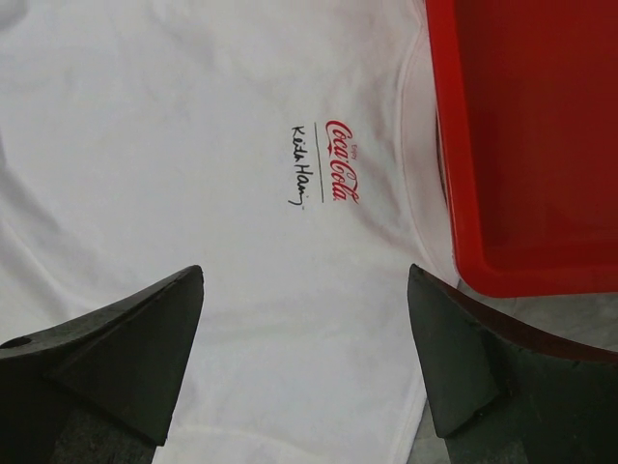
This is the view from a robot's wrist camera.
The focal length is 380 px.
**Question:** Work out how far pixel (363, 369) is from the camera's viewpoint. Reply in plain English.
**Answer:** Pixel (363, 369) appears at a camera distance of 0.284 metres.

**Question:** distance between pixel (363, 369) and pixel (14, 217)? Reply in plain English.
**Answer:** The Euclidean distance from pixel (363, 369) to pixel (14, 217) measures 0.365 metres.

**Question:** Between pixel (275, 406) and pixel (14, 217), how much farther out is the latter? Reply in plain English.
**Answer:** Along the optical axis, pixel (14, 217) is offset behind pixel (275, 406) by 0.070 metres.

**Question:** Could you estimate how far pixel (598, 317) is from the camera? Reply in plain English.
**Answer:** Judging by eye, pixel (598, 317) is 0.245 metres from the camera.

